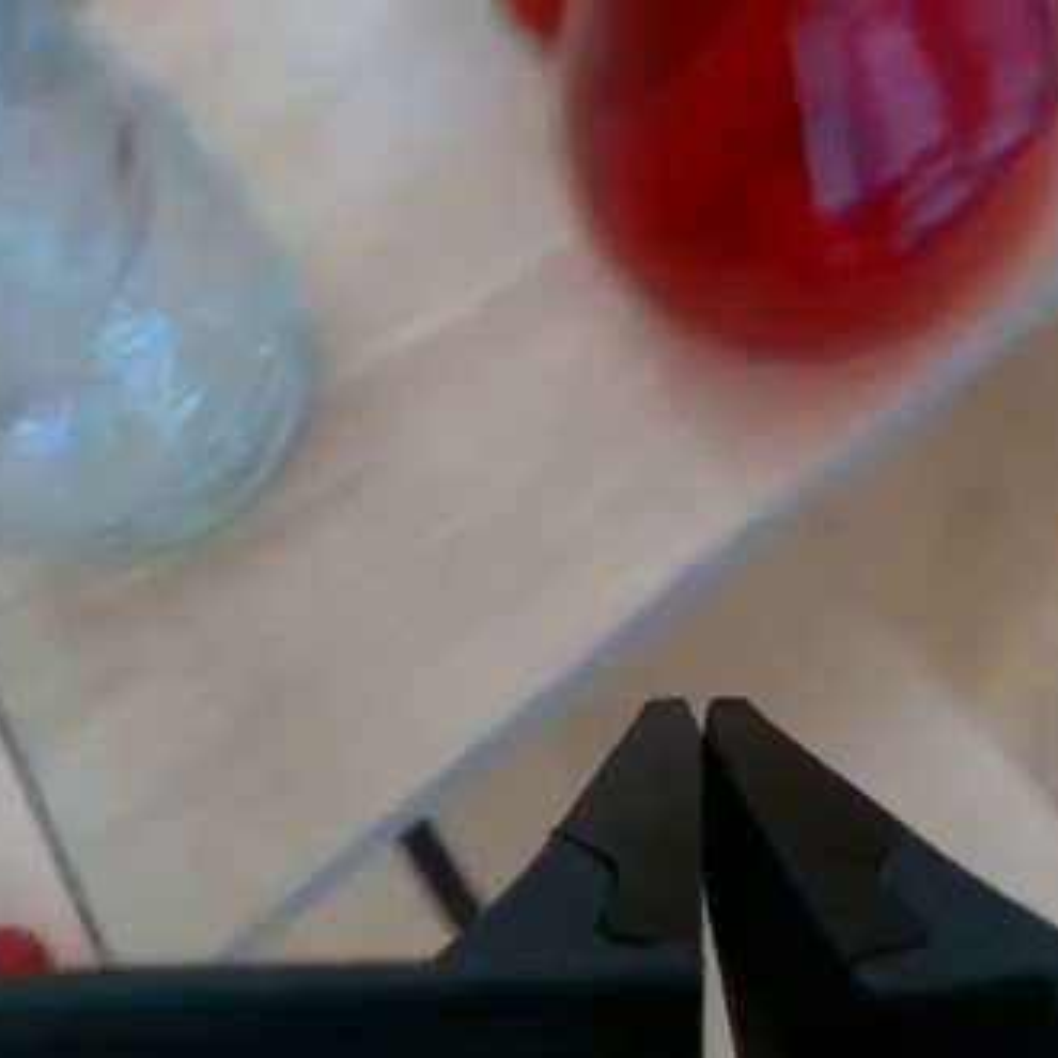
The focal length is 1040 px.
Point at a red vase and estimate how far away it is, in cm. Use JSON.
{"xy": [809, 133], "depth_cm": 12.0}
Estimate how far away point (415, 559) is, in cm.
17.1
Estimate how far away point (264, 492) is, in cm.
18.3
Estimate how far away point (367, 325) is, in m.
0.187
